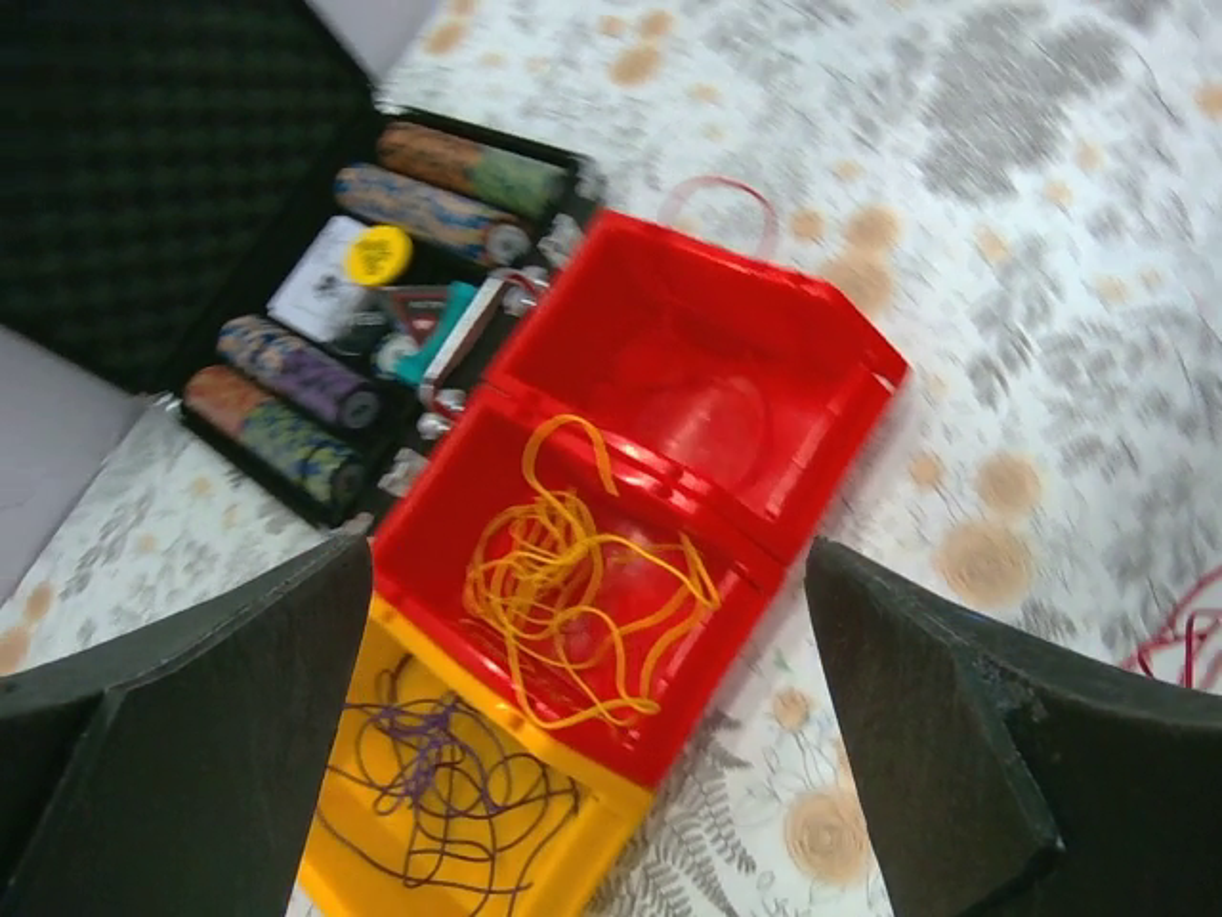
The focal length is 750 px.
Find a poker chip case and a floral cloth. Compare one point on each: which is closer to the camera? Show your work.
Poker chip case: at (184, 132), depth ~ 50.2 cm
Floral cloth: at (999, 172), depth ~ 42.8 cm
Depths: 42.8 < 50.2
Closer to the camera: floral cloth
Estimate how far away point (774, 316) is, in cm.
38.9
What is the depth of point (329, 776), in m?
0.39
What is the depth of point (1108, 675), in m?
0.08
